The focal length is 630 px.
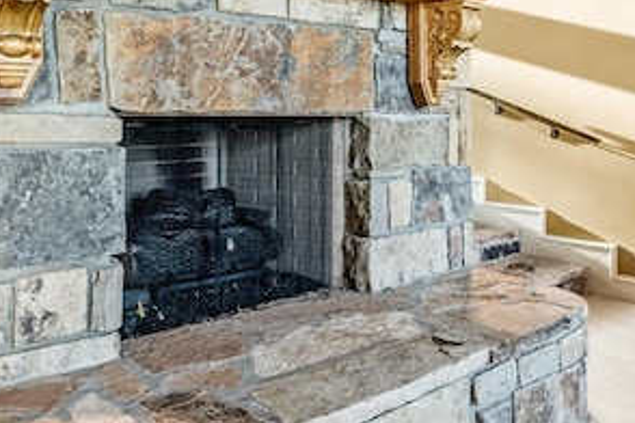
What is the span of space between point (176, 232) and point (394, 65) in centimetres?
96

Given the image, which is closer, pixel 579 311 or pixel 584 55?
pixel 579 311

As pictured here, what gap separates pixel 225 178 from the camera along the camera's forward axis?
8.27 feet

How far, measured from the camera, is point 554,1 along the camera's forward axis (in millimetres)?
3874

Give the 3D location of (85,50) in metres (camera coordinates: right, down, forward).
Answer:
(-0.54, -0.38, 1.39)

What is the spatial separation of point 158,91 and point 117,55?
0.46 feet

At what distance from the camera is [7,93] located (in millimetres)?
1248

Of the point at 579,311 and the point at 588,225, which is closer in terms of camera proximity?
the point at 579,311

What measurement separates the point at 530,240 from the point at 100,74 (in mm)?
3156

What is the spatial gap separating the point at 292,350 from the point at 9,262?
29.1 inches

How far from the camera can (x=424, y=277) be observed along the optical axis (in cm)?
239

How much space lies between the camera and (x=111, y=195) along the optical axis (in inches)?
58.5

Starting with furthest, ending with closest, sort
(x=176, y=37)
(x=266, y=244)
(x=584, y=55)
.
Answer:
(x=584, y=55), (x=266, y=244), (x=176, y=37)

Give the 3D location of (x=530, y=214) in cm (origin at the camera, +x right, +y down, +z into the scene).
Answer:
(127, -1, 399)

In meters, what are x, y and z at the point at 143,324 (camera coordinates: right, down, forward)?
(-0.55, 0.34, 1.97)

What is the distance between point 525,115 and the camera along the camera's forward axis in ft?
13.0

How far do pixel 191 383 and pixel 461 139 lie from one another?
4.91ft

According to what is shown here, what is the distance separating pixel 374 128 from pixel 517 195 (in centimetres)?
229

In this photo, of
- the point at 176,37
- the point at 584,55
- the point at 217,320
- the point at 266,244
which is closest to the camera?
the point at 176,37

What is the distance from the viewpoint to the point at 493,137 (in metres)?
4.19

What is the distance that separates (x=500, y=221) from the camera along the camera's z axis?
412cm

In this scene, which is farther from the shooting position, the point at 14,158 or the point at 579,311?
the point at 579,311

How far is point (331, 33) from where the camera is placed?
6.40 ft
